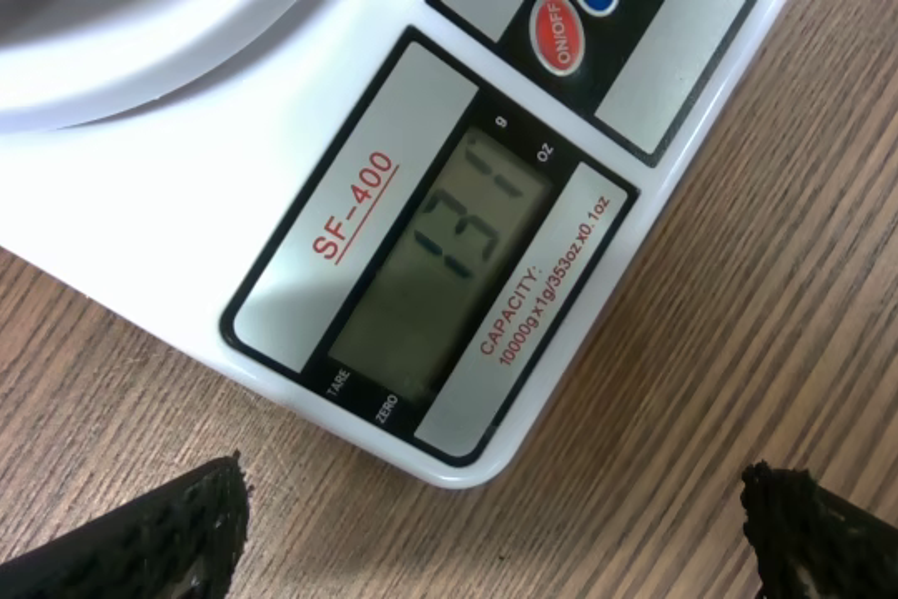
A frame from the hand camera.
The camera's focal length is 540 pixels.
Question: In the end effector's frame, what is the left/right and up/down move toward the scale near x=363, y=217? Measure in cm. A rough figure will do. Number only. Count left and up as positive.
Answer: (+3, +4)

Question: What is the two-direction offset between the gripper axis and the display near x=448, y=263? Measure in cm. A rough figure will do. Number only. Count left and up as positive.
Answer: (+1, +3)

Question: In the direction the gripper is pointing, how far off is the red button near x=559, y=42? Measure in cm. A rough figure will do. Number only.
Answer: 5

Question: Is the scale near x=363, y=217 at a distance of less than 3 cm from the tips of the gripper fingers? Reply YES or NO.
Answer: NO

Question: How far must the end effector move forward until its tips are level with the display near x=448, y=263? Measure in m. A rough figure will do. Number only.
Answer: 0.03

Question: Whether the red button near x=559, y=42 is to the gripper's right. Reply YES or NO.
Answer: YES

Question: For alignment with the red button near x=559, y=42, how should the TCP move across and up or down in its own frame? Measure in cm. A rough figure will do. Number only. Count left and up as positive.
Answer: (-1, +7)

